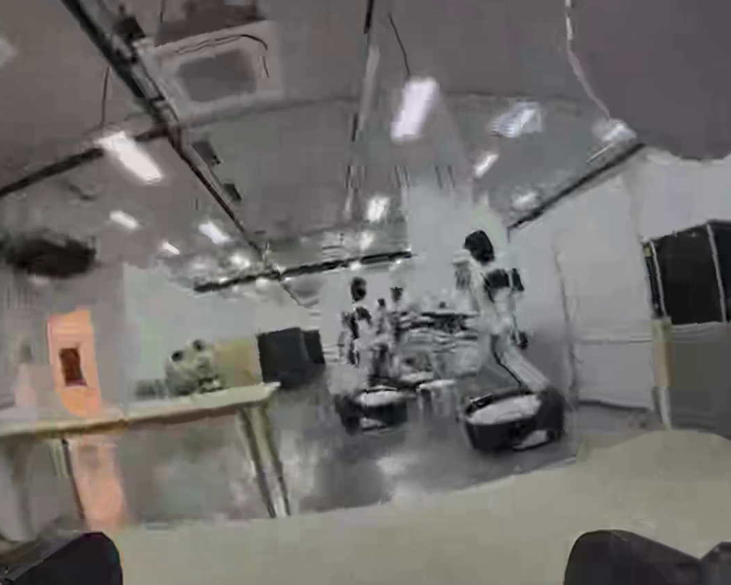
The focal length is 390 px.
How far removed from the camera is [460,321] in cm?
240.9

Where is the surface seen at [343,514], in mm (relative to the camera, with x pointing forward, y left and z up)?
(963, 57, -611)

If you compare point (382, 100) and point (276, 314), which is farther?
point (276, 314)

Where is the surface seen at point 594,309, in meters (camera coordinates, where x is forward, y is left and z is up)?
(2.881, -1.884, -0.087)

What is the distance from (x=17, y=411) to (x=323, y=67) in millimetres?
5667

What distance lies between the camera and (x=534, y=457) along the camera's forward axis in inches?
84.87

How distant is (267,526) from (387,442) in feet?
8.05

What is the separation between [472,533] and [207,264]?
8.63 meters

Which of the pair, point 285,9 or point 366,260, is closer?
point 285,9

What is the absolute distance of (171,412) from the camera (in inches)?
65.43

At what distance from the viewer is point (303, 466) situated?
2908 millimetres

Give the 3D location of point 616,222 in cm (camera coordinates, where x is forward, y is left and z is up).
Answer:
(253.2, -186.5, 57.3)

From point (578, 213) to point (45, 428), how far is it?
3997 mm

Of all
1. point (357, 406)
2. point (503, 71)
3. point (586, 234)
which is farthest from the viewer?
point (503, 71)

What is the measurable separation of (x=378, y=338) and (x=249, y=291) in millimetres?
5366

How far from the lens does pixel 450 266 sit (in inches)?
237.92

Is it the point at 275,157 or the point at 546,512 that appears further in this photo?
the point at 275,157

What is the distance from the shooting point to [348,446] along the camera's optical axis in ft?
10.78

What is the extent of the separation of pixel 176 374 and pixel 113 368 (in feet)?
4.34

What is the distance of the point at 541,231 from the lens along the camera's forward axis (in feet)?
11.51

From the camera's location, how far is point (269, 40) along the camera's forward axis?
260.6 centimetres

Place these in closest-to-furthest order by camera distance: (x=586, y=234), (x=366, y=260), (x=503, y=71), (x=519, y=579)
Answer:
1. (x=519, y=579)
2. (x=586, y=234)
3. (x=503, y=71)
4. (x=366, y=260)

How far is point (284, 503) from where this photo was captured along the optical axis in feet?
7.08
